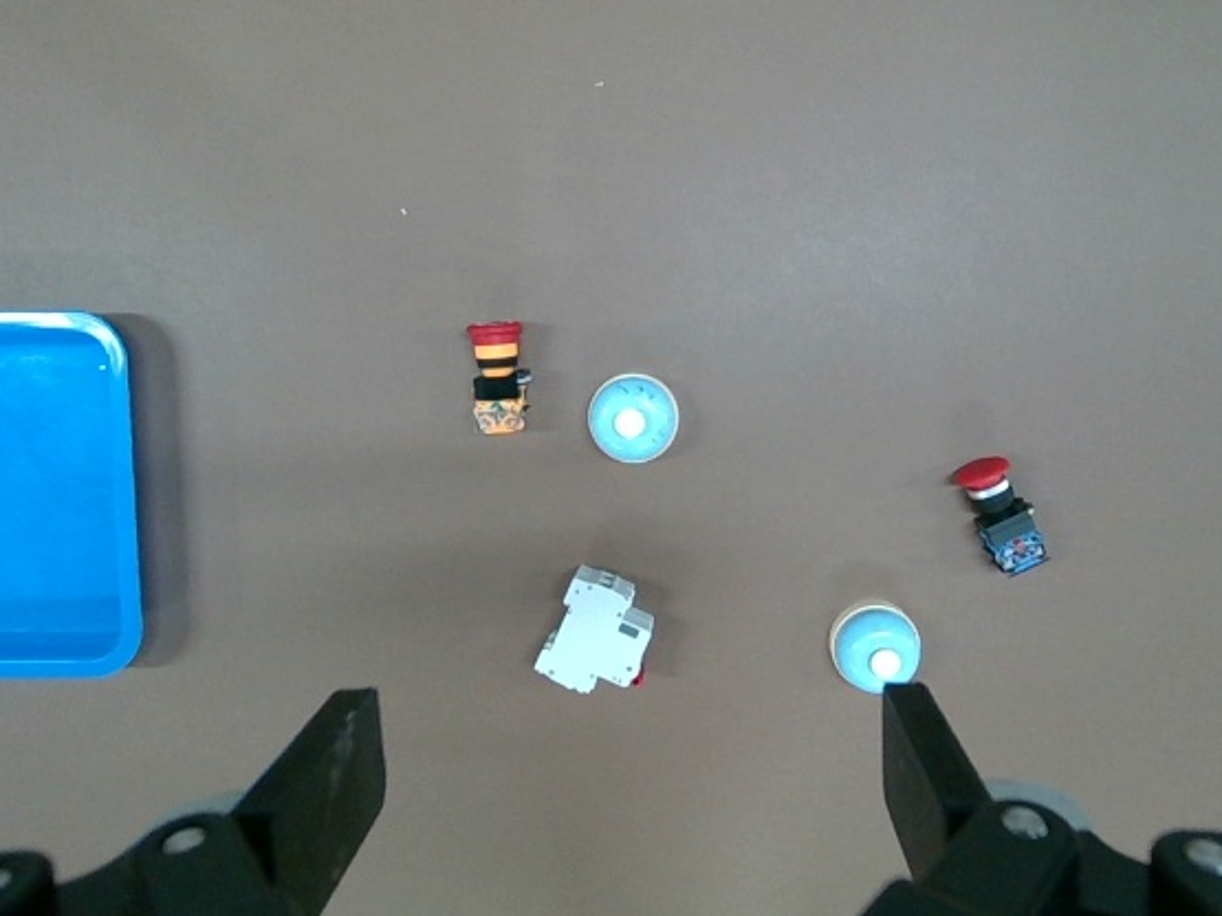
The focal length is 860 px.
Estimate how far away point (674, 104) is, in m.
0.598
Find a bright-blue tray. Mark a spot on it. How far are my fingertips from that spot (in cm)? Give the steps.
Where the fingertips would meet: at (631, 701), depth ≈ 16.4 cm
Bright-blue tray: at (58, 564), depth ≈ 63.3 cm
Forward = object depth − fingertip depth = 63.3 − 16.4 = 46.9 cm
Right of the fingertips ≈ -46.1 cm
Down from the fingertips ≈ 7.1 cm
Straight-line distance = √(forward² + right² + down²) = √(46.9² + (-46.1)² + 7.1²) = 66.1 cm
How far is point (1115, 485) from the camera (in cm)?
61.0
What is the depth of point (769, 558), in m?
0.622
